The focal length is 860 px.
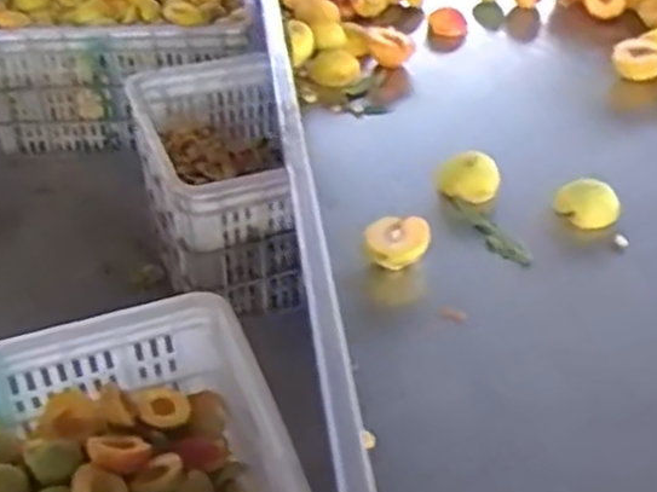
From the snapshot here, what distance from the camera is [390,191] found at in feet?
3.037

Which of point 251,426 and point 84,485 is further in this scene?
point 251,426

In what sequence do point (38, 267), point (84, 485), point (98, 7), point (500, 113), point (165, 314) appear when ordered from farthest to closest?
point (98, 7), point (38, 267), point (500, 113), point (165, 314), point (84, 485)

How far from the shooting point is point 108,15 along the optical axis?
65.87 inches

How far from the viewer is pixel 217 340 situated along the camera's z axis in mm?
1006

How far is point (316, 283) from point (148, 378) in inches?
15.37

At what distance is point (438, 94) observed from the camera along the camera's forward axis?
1110 mm

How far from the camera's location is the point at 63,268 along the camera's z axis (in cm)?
146.4

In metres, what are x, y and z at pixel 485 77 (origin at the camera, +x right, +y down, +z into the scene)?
(0.209, -0.224, 1.141)

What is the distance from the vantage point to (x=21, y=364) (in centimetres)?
92.9

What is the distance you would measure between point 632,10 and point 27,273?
1055mm

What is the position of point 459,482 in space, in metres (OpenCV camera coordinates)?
(0.107, 0.194, 0.710)

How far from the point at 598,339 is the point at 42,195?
102.6 cm

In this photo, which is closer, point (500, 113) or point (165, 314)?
point (165, 314)

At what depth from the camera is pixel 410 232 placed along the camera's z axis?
819 mm

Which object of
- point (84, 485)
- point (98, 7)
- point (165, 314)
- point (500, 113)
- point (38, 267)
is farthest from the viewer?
point (98, 7)

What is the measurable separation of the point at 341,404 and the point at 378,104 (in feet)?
1.833

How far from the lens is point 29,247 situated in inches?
57.63

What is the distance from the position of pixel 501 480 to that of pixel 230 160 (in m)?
0.897

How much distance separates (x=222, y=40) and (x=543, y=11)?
0.577 m

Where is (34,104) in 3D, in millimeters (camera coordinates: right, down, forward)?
(-556, -268, 1598)

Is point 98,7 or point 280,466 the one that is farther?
point 98,7

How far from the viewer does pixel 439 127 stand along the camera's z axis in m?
1.047
